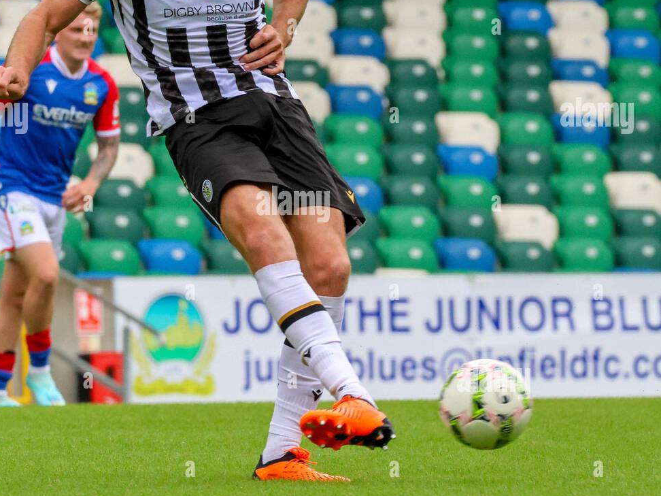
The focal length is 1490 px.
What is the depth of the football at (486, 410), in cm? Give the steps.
Opposite edges: (439, 404), (533, 404)
True size ≈ 30.5 cm
Apparent size = 533 − 439 = 94 px
Distance = focal length × true size ÷ apparent size = 1490 × 30.5 ÷ 94 = 483.5 cm
